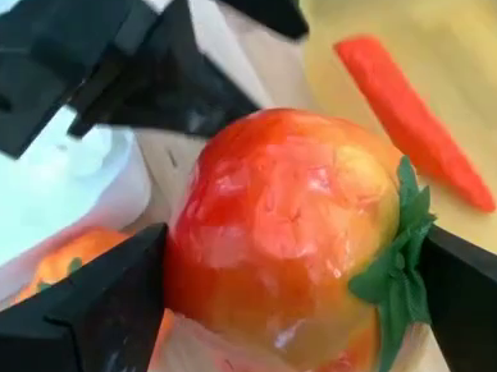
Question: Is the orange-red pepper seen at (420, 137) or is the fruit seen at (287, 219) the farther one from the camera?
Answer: orange-red pepper

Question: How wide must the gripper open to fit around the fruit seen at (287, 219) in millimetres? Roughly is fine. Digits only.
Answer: 44

